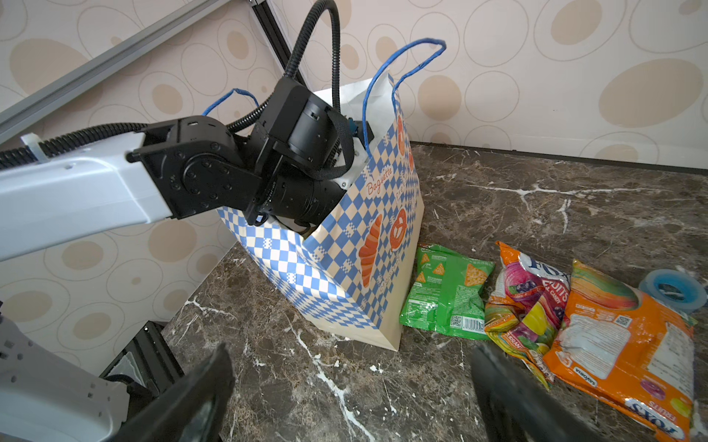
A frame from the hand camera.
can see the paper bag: True.
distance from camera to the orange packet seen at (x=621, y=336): 276 mm.
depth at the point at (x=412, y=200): 382 mm.
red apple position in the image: No red apple in view.
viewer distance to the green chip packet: 368 mm.
